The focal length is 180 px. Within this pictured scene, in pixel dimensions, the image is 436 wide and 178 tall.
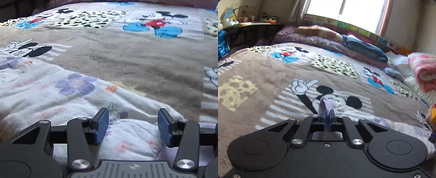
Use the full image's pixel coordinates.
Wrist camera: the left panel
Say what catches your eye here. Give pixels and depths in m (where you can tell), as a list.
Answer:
- floral garment [44, 90]
- cartoon-print blanket [135, 51]: 0.375 m

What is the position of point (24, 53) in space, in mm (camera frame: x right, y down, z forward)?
(-232, -90, 440)

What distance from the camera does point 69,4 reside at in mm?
1127

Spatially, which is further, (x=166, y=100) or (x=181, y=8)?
(x=181, y=8)

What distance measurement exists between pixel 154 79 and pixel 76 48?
0.711 feet

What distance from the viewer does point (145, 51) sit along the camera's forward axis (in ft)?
1.216

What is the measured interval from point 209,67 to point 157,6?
701mm

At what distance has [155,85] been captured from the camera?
268 mm

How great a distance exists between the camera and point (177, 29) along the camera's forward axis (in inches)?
19.40

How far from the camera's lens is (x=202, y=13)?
0.709m

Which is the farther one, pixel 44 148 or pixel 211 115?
pixel 211 115

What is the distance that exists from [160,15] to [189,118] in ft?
1.953

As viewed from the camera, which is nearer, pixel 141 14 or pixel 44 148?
pixel 44 148

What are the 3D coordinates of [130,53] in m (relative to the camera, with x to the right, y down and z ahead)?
(0.044, -0.074, 0.371)

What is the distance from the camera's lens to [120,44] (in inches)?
16.48

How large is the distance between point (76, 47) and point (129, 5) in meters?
0.631

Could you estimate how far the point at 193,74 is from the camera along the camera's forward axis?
282 millimetres

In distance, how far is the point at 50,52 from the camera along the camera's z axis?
1.360 feet
